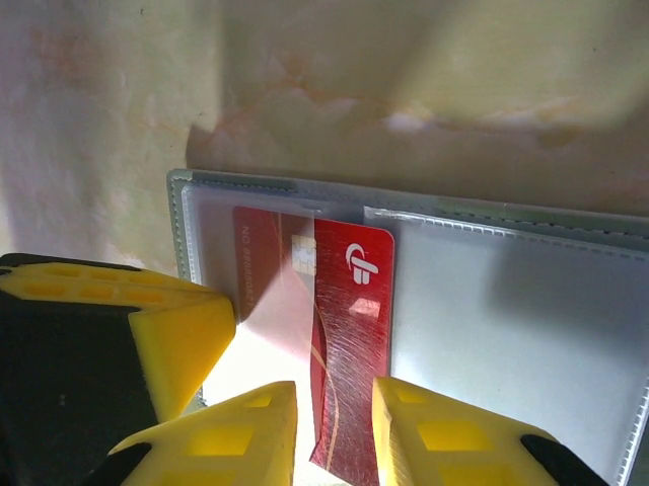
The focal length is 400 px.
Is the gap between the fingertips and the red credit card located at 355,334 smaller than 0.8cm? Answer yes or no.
No.
